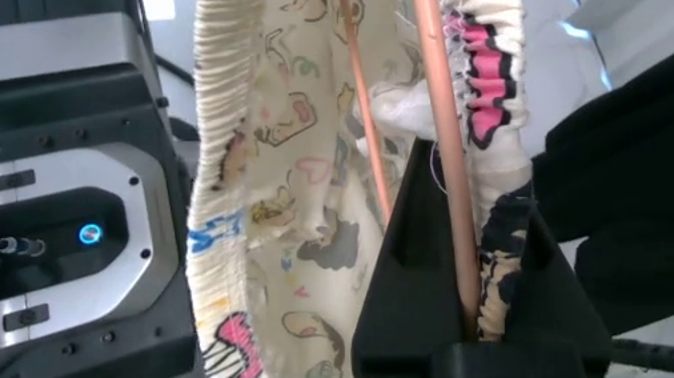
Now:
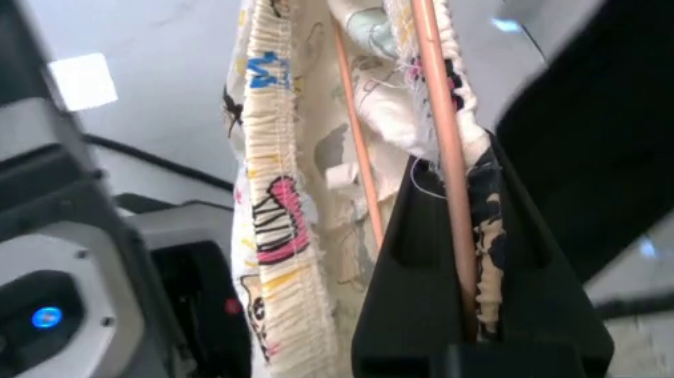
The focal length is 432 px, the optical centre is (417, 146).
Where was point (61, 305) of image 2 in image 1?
[105, 225]
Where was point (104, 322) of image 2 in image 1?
[144, 254]
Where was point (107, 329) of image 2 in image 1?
[145, 261]
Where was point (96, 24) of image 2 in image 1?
out of view
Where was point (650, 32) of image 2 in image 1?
out of view
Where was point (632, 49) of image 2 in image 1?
out of view
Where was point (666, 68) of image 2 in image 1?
out of view
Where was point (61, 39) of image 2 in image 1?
out of view
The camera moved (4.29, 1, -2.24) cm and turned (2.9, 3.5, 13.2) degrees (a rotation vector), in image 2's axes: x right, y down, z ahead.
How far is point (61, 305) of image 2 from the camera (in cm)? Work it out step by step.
Match in image 1: (105, 225)
Lens distortion: too large to triangulate
Depth by eye ≈ 34.5 cm
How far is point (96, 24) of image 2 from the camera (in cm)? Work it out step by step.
Match in image 1: out of view, so can't triangulate
Depth by eye ≈ 118.8 cm
